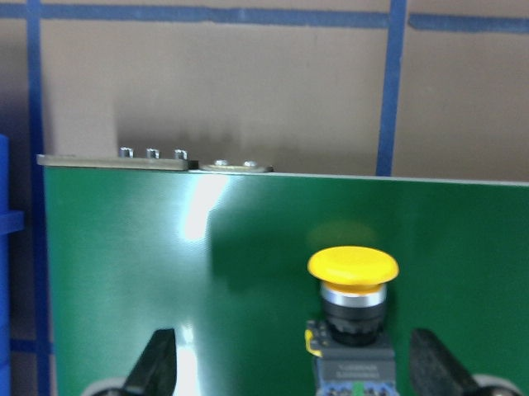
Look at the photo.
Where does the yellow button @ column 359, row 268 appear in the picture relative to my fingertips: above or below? above
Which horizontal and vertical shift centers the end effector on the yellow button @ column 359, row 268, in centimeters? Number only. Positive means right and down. 3.0, -2.3
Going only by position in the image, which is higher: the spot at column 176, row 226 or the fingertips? the spot at column 176, row 226
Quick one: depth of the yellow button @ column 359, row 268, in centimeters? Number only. 17.9
